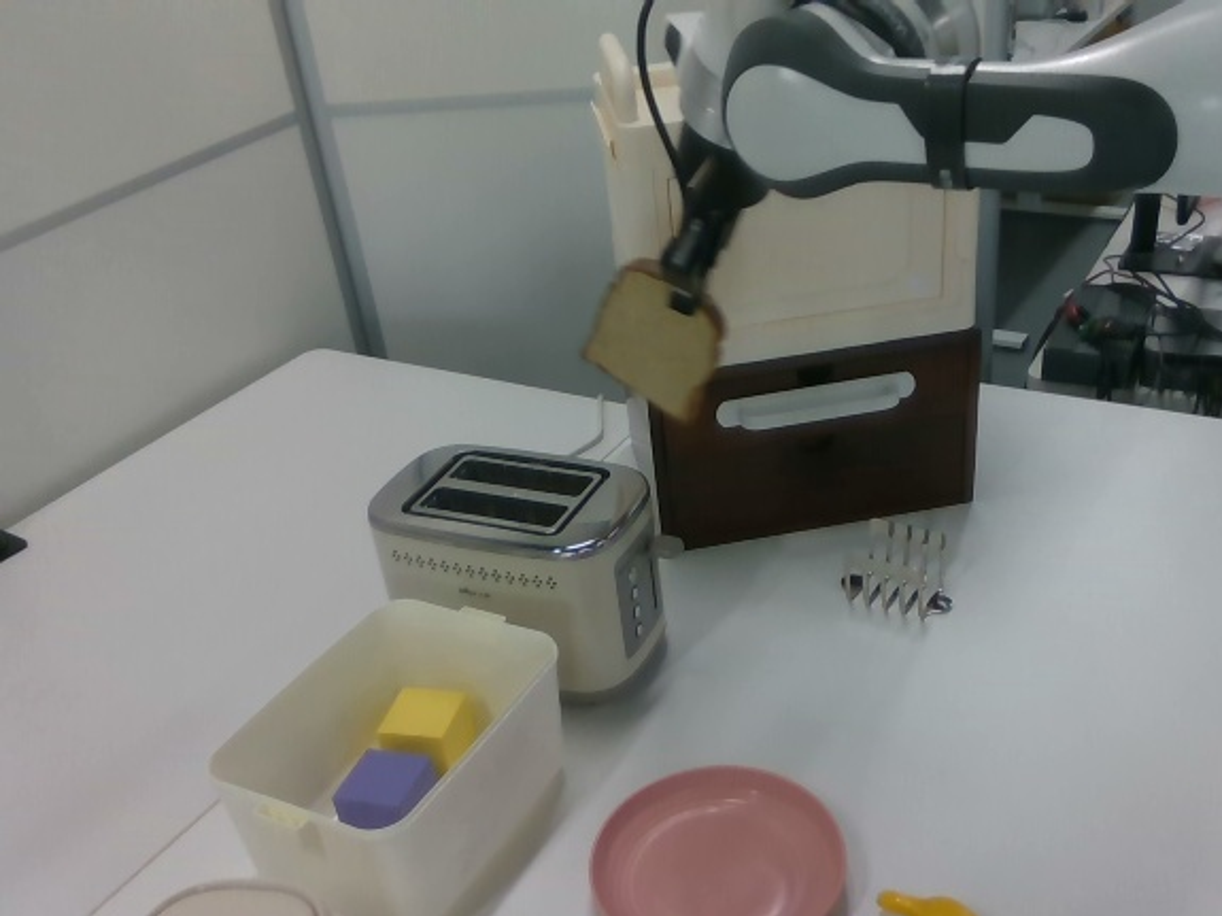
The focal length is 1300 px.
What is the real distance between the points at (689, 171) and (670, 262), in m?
0.067
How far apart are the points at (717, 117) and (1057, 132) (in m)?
0.276
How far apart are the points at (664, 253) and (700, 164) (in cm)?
7.0
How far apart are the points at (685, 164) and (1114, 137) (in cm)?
35.1
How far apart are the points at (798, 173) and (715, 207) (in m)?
0.190
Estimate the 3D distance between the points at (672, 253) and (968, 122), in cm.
30.8
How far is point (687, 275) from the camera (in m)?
0.949
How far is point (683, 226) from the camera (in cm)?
94.2
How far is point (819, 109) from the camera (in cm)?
71.0
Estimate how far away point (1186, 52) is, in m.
0.633
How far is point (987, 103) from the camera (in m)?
0.666
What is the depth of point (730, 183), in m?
0.909
